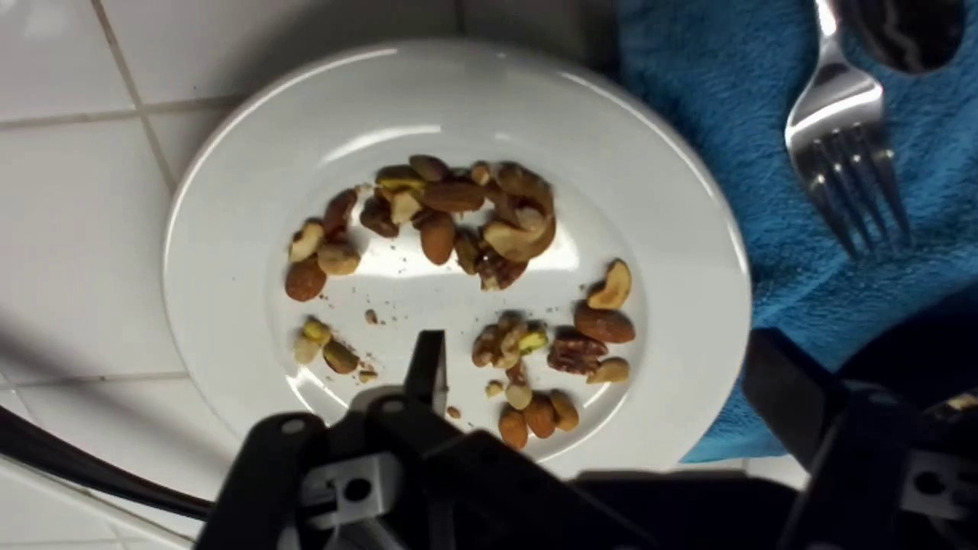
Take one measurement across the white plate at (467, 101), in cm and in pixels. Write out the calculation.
Actual size: about 19.0 cm
Edge pixels: (171, 215), (749, 287)
Apparent size = sqrt((749 - 171)^2 + (287 - 215)^2) = 582 px
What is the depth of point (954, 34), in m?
0.15
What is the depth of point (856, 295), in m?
0.20
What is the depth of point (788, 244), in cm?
19.6
